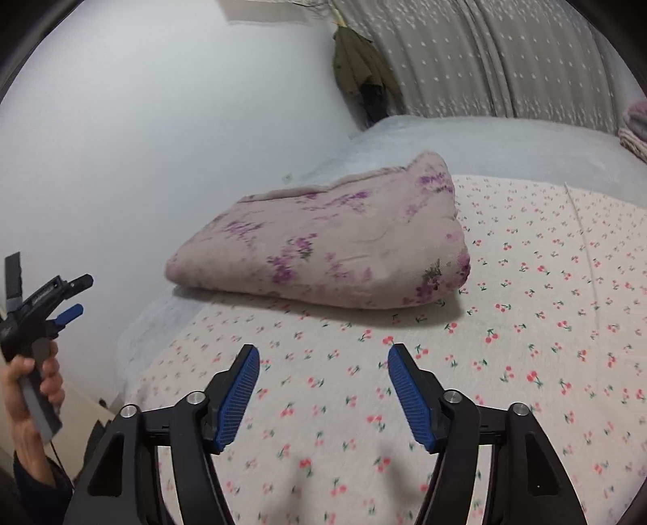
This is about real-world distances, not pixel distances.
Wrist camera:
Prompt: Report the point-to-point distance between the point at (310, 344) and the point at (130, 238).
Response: They're about 1103mm apart.

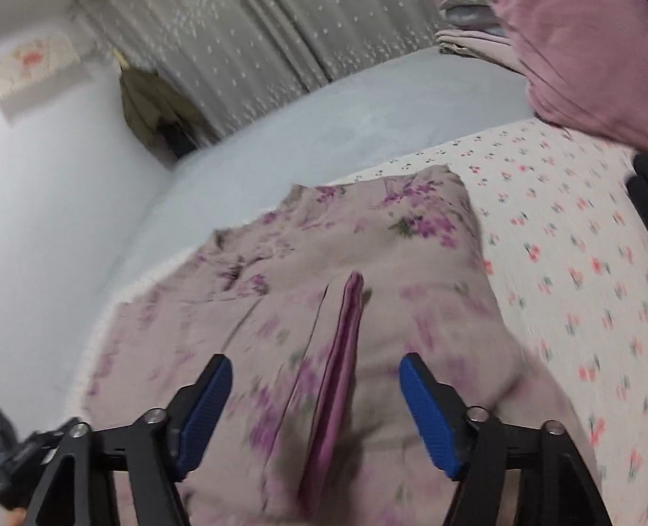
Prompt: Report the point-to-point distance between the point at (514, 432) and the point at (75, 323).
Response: They're about 1759mm apart.

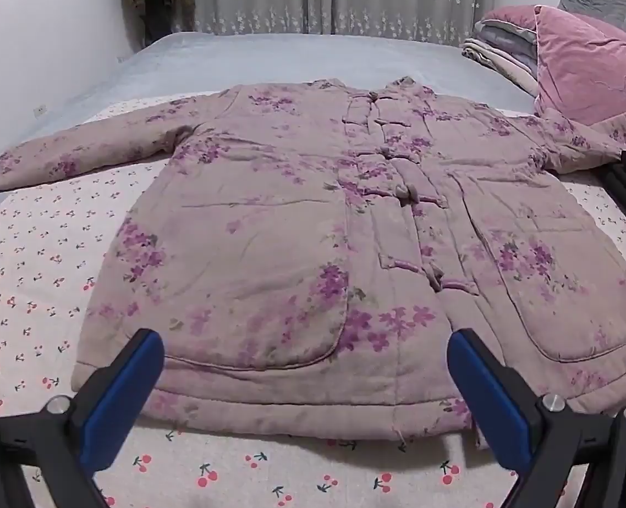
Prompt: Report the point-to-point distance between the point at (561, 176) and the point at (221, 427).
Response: They're about 611mm apart.

